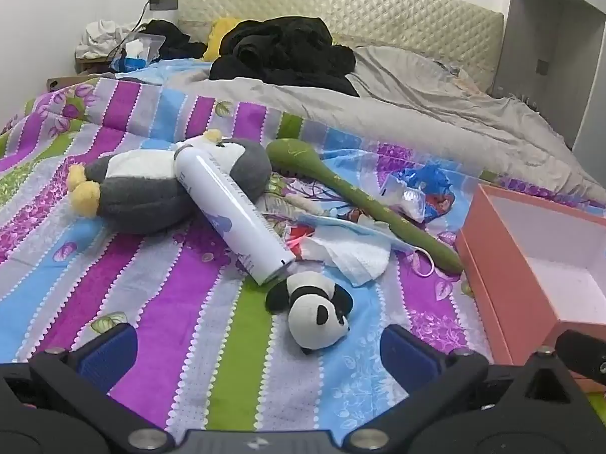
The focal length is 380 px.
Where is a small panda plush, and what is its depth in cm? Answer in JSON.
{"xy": [313, 309], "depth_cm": 39.6}
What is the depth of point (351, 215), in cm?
62.4
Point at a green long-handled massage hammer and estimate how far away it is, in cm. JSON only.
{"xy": [340, 191], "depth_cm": 69.0}
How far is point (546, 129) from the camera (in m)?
1.097
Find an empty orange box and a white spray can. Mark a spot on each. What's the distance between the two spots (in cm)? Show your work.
Empty orange box: pixel (562, 271), depth ≈ 55.4 cm
White spray can: pixel (233, 211), depth ≈ 50.3 cm
Difference in the image plane ≈ 63.2 cm
Depth difference = 55.4 - 50.3 = 5.1 cm
Straight-line distance = sqrt(difference in the image plane^2 + depth difference^2) = sqrt(63.2^2 + 5.1^2) = 63.4 cm
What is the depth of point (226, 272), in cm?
53.1
